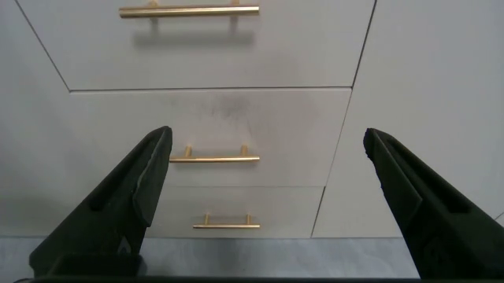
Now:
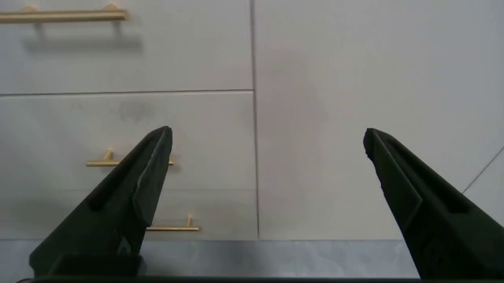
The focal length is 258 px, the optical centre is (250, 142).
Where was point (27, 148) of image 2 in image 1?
[104, 146]
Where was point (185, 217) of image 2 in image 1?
[243, 215]
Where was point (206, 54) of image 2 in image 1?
[317, 50]
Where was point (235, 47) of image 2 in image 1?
[348, 43]
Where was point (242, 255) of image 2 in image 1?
[287, 253]
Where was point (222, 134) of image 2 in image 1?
[308, 130]
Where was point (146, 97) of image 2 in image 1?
[242, 93]
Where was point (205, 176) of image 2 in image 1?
[278, 173]
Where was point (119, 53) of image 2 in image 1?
[229, 49]
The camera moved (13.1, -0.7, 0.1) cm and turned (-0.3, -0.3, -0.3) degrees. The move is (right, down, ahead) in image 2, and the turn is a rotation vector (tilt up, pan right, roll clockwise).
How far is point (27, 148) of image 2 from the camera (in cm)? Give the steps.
Same point in image 1: (104, 146)
Lens distortion: small
With the camera's turn undone = (104, 146) rotated by (0.3, 0.3, 0.3) degrees = (106, 144)
Shift in x = 106 - 27 = 79 px
Pixels from centre = 106 - 250 = -144 px
Depth = (focal length * move right - pixels from centre * move ahead) / shift = (258 * 13.1 - (-144) * 0.1) / 79 = (3379.8 - (-14.4)) / 79 = 3394.2 / 79 = 43.0 cm
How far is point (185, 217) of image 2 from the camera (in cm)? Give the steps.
Same point in image 1: (243, 215)
Lens distortion: small
With the camera's turn undone = (243, 215) rotated by (0.3, 0.3, 0.3) degrees = (244, 213)
Shift in x = 244 - 185 = 59 px
Pixels from centre = 244 - 250 = -6 px
Depth = (focal length * move right - pixels from centre * move ahead) / shift = (258 * 13.1 - (-6) * 0.1) / 59 = (3379.8 - (-0.6)) / 59 = 3380.4 / 59 = 57.3 cm
